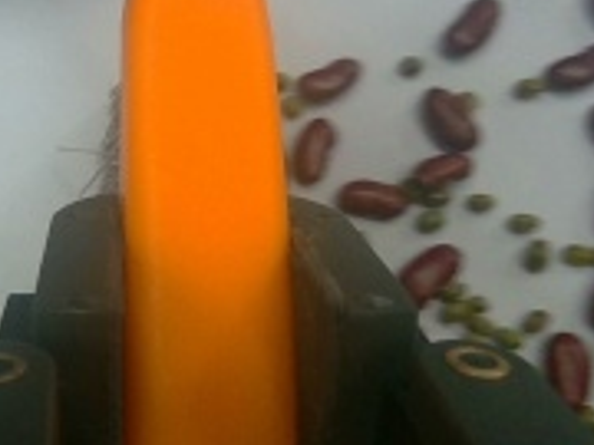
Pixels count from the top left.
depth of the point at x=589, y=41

Somewhere near 18.1 centimeters.

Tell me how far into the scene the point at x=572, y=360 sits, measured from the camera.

It's about 15.3 centimeters away.

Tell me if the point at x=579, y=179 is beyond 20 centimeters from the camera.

No.

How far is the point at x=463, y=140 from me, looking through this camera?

Looks like 16.8 centimeters.

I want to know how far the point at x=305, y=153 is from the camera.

16.6 centimeters, roughly.

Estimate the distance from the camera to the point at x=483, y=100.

It's about 17.4 centimeters away.

